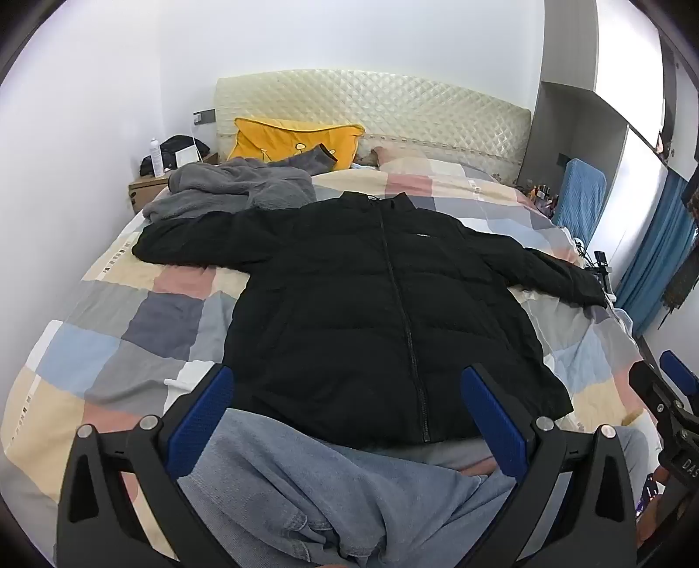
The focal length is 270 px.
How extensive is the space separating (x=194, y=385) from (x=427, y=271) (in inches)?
18.59

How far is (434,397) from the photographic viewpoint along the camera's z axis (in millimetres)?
276

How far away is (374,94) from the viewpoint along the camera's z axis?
1085 mm

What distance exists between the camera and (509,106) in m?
1.02

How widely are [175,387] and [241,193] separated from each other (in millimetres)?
639

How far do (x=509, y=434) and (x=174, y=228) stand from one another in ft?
2.60

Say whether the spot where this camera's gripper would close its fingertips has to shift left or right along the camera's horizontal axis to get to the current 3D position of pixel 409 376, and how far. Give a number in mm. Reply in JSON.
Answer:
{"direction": "right", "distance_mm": 75}

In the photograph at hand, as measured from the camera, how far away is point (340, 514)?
169mm

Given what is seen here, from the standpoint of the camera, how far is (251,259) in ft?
1.83

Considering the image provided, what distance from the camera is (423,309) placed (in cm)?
42.5

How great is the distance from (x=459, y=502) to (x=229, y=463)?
9.79 inches

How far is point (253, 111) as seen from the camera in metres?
1.14

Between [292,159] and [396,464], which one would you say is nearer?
[396,464]

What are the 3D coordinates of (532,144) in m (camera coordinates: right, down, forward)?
(1.092, -0.846, 1.142)

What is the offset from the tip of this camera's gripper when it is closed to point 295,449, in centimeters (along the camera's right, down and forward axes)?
(-4.6, 11.2, 8.1)

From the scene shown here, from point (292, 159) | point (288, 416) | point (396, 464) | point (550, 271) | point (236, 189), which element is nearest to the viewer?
point (396, 464)

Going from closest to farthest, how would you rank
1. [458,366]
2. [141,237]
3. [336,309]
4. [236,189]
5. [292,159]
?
[458,366] → [336,309] → [141,237] → [236,189] → [292,159]

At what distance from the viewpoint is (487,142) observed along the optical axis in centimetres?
117.1

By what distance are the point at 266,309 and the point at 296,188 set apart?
0.49m

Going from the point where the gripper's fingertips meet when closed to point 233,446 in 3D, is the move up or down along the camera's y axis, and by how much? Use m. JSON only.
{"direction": "down", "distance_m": 0.090}

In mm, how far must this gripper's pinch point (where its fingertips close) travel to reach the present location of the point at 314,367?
202

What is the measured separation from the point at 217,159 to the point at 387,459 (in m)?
1.68

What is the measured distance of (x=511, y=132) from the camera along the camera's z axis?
43.94 inches

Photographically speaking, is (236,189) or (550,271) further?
(236,189)

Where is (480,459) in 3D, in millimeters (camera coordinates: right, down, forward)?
(178, 228, 273)

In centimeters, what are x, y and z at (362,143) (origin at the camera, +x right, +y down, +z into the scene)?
(8.1, -74.3, 124.0)

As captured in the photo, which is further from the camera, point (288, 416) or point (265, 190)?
point (265, 190)
